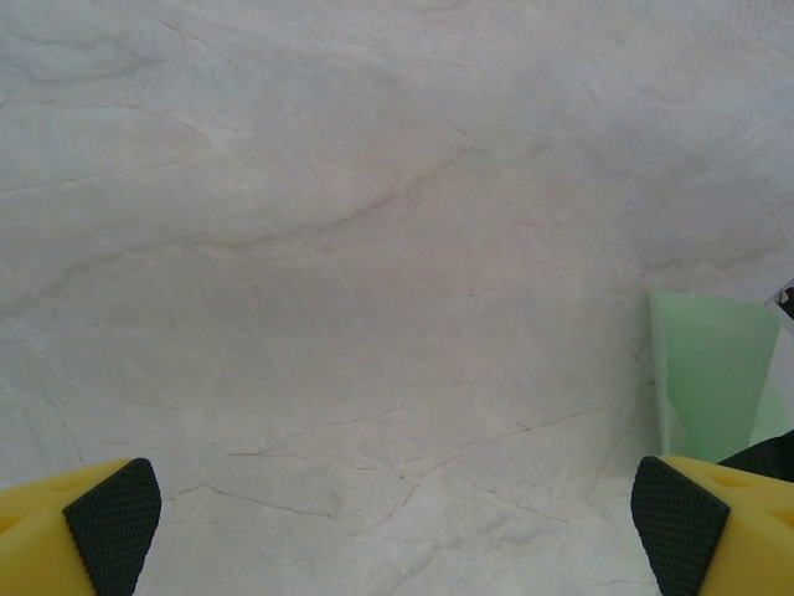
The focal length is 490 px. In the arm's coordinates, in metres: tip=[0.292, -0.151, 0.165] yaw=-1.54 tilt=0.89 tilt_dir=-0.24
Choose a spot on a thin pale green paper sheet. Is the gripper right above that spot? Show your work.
Thin pale green paper sheet: pixel (712, 342)
Where the gripper would land: (292, 494)
Gap right in the image: about 0.273 m
Gap up in the image: about 0.094 m
Image right, in the arm's axes = (cos(yaw), sin(yaw)) = (cos(-1.54), sin(-1.54)) = (0.031, -1.000)
Image up, in the arm's axes = (-sin(yaw), cos(yaw)) = (1.000, 0.031)
Move = gap right * image right + gap up * image up = 0.273 * (0.031, -1.000) + 0.094 * (1.000, 0.031) = (0.102, -0.270) m
Goal = tip + move = (0.292, -0.151) + (0.102, -0.270) = (0.394, -0.421) m
Distance to move = sqrt(0.102^2 + (-0.270)^2) = 0.289 m
Lined up (within 0.02 m)? 0.289 >= 0.02, so no
